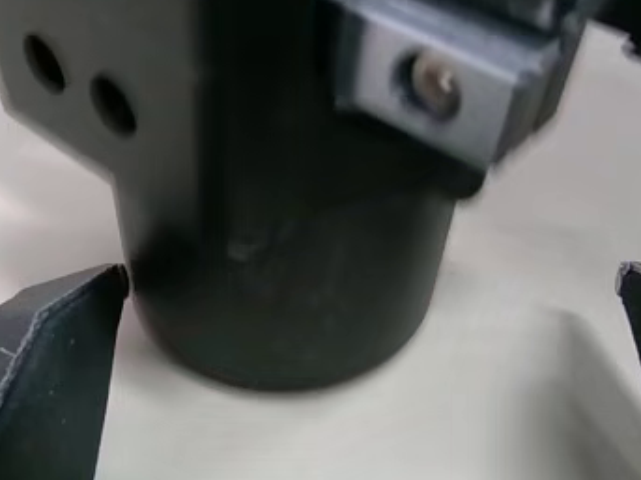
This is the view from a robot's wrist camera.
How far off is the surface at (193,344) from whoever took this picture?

10.2 centimeters.

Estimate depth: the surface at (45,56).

7.8 centimeters.

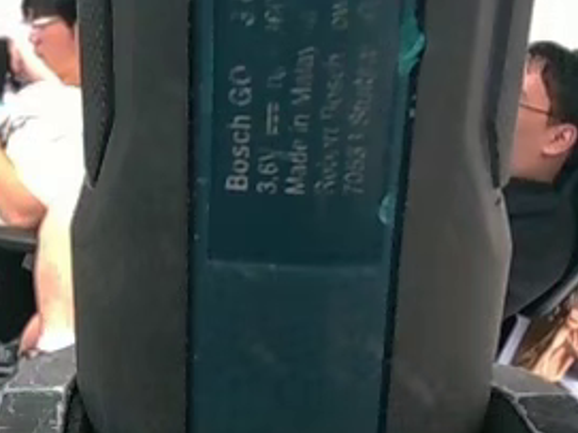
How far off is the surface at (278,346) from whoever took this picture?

6.5 centimeters.

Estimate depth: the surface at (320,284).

6.4 centimeters.

